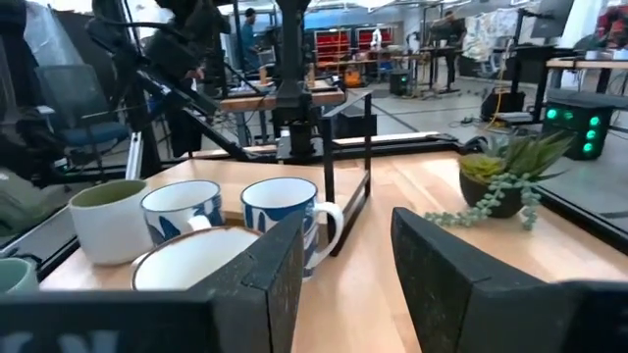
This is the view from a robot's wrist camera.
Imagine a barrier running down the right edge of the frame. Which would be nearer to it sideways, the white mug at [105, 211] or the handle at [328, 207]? the handle
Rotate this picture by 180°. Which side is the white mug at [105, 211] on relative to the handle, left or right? right
